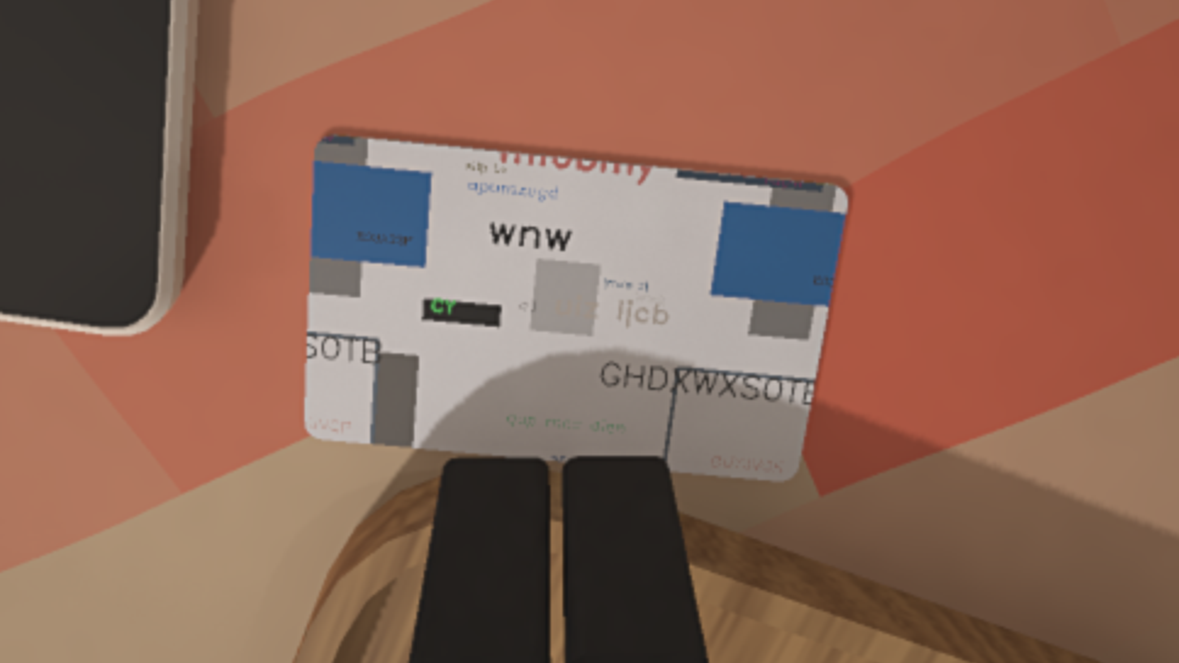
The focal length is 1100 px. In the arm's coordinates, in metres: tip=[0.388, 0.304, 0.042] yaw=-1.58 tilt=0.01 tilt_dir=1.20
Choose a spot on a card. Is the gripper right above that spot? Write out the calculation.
Card: at (566, 305)
Going straight down, the gripper lands at: (559, 236)
Gap right in the picture ≈ 0.001 m
Gap up in the picture ≈ -0.012 m
Picture right, in the arm's axes = (cos(yaw), sin(yaw)) = (cos(-1.58), sin(-1.58)) = (-0.009, -1.000)
Picture up, in the arm's axes = (-sin(yaw), cos(yaw)) = (1.000, -0.009)
Move = gap right · picture right + gap up · picture up = 0.001 · (-0.009, -1.000) + (-0.012) · (1.000, -0.009) = (-0.012, -0.001) m
Goal = tip + move = (0.388, 0.304) + (-0.012, -0.001) = (0.376, 0.303) m
Length of the move = √((-0.012)² + (-0.001)²) = 0.012 m
Lined up (within 0.02 m)? 0.012 < 0.02, so yes
